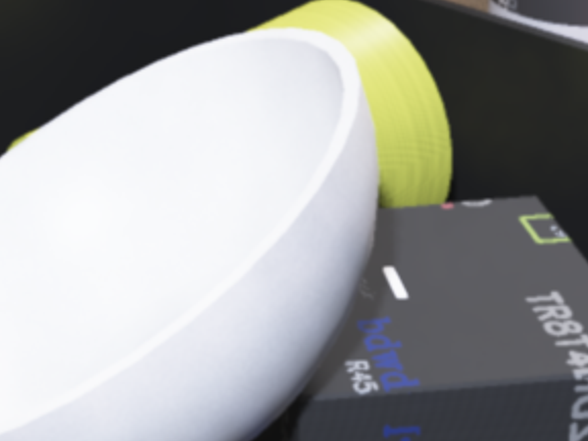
(1) Distance of pixel (295, 303) from the lens in centimetres? Number only.
Solution: 23.1
(2) Distance of pixel (329, 292) from the lens in centimetres? Number only.
Solution: 23.9
(3) Distance of the bowl at (115, 276) from the lens in centimetres? Number only.
Solution: 32.4
(4) Distance of pixel (584, 358) from the lens in centimetres? Number only.
Solution: 28.5
